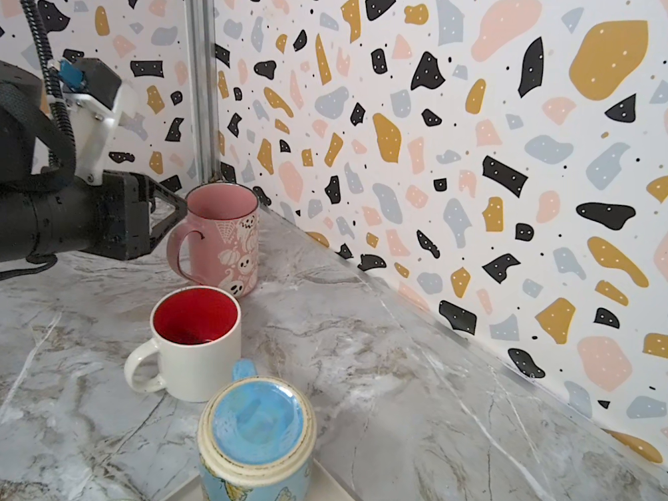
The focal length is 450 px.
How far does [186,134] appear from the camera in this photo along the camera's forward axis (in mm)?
814

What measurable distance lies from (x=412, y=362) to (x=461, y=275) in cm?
12.9

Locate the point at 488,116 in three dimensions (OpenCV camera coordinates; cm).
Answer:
(16.9, -13.5, 49.8)

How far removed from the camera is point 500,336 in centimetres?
57.0

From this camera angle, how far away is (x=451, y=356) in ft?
1.80

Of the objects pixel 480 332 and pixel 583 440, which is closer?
pixel 583 440

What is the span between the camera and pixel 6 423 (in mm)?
413

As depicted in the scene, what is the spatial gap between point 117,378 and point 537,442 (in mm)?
452

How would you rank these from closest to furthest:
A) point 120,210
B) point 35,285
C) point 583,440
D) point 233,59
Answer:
point 120,210 < point 583,440 < point 35,285 < point 233,59

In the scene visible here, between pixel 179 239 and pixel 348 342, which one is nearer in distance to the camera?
pixel 179 239

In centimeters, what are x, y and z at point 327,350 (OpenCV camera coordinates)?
(-0.8, 11.3, 53.3)

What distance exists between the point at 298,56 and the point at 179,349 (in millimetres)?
423

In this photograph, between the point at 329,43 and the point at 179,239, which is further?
the point at 329,43

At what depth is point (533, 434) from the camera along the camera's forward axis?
0.47m

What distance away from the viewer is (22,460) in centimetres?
38.7

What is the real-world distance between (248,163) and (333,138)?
0.21m

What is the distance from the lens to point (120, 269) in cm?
60.6

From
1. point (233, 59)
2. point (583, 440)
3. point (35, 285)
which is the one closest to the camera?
point (583, 440)

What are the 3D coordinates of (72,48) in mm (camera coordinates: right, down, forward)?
(-360, -257, 636)

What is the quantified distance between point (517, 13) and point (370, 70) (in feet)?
0.61

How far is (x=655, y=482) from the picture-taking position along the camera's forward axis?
0.44 m

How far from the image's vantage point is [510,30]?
457 millimetres

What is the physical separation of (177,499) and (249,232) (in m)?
0.28
